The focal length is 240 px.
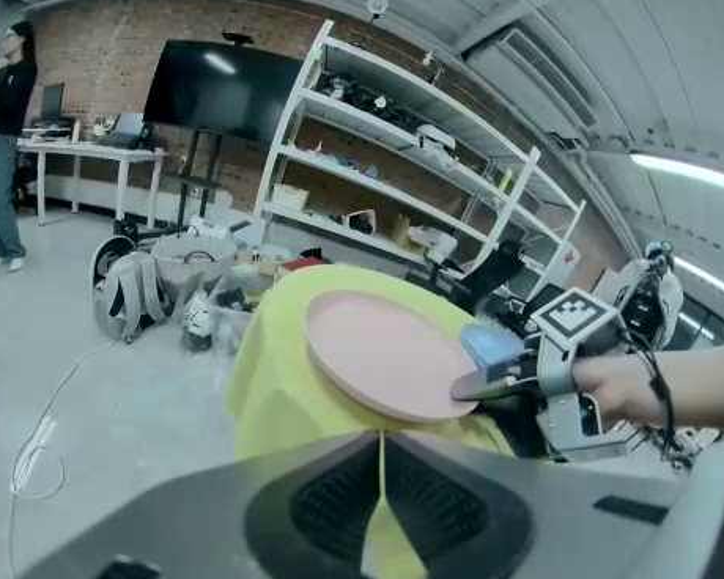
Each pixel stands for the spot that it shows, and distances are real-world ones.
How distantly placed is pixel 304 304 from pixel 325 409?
183mm

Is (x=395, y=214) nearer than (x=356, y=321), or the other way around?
(x=356, y=321)

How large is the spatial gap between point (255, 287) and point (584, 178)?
385.2 centimetres

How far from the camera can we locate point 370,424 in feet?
0.647

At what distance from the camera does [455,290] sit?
148.5cm

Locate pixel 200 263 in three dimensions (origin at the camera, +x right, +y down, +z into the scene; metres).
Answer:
(-0.763, -0.135, 1.030)

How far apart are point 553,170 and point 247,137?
11.220 feet

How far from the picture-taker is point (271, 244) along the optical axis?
2340 mm

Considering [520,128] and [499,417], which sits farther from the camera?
[520,128]

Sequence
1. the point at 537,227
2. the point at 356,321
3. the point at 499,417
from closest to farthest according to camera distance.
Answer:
1. the point at 499,417
2. the point at 356,321
3. the point at 537,227

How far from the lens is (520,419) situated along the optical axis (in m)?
0.190

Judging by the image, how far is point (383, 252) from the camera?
2.586m

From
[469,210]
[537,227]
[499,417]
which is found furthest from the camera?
[469,210]

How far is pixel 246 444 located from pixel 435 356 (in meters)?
0.286

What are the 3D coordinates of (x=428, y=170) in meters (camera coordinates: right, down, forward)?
(0.673, -1.252, 2.311)

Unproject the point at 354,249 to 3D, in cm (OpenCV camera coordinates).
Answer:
(-7.7, -42.6, 251.6)

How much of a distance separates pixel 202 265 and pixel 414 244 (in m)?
1.575

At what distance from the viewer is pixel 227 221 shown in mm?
2199

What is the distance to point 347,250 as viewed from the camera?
250.9 centimetres

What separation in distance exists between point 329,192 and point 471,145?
5.083ft

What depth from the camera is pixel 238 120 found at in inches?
59.63

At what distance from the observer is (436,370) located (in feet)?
1.008

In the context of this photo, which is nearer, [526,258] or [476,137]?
[476,137]
